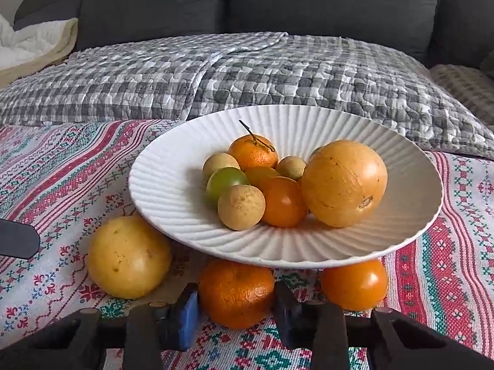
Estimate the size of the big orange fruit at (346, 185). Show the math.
Real size: about 4.6 cm
Opposite edges: (313, 153), (372, 211)
Size in the image = sqrt((372 - 313)^2 + (211 - 153)^2) = 83 px
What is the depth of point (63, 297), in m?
0.168
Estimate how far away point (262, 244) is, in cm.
15.9
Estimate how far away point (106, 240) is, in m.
0.157
